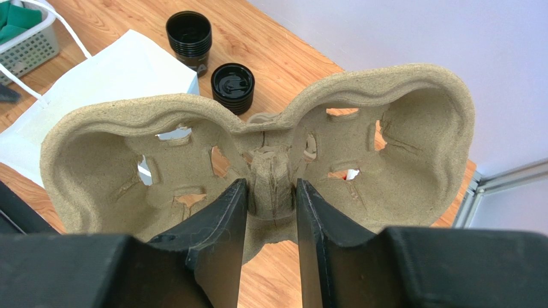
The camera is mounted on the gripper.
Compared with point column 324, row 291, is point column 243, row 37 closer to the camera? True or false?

false

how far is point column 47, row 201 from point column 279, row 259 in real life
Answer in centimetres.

45 cm

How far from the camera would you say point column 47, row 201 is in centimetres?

51 cm

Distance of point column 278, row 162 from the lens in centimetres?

13 cm

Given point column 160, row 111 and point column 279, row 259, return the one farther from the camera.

point column 279, row 259

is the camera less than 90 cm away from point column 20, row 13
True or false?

true

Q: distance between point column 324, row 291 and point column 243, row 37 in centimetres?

75 cm

